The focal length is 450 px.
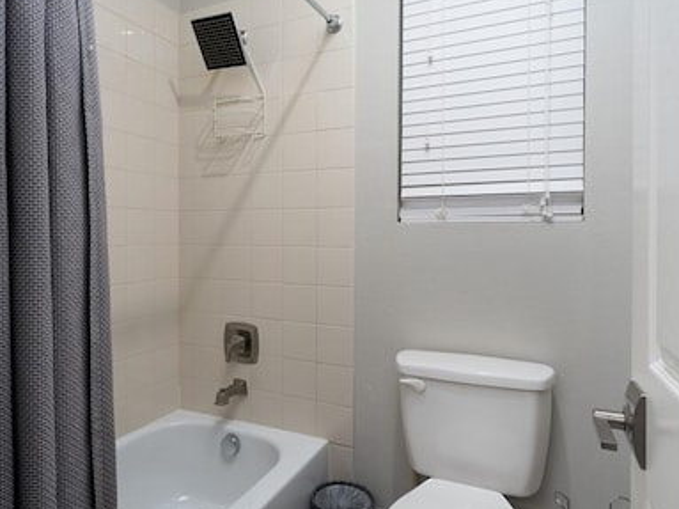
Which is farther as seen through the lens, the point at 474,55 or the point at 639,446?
the point at 474,55

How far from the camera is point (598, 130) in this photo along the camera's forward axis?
54.7 inches

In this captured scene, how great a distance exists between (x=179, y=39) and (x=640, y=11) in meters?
1.76

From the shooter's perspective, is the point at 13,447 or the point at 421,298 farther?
the point at 421,298

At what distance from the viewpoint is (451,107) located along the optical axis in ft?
5.09

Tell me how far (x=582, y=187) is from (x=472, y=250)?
1.19 ft

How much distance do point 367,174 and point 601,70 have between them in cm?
75

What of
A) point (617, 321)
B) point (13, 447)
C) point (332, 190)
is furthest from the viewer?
point (332, 190)

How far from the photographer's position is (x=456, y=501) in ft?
4.17

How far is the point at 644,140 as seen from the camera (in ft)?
2.14

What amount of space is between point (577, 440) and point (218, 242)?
56.0 inches

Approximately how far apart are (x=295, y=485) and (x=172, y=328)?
32.8 inches

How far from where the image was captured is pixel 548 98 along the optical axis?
4.74 feet

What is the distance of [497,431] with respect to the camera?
137 cm

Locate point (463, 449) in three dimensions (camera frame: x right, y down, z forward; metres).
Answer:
(0.36, 0.58, 1.39)

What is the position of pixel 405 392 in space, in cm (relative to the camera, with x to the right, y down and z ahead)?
(20, 44, 147)

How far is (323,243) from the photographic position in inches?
66.7

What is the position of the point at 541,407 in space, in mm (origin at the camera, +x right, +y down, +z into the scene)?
(569, 434, 1361)

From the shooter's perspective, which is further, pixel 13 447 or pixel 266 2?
pixel 266 2

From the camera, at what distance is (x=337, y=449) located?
1.70m

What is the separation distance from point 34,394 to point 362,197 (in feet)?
4.04

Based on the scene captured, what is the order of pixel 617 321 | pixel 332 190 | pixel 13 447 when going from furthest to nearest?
pixel 332 190 > pixel 617 321 > pixel 13 447

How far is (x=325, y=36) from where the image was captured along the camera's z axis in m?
1.66
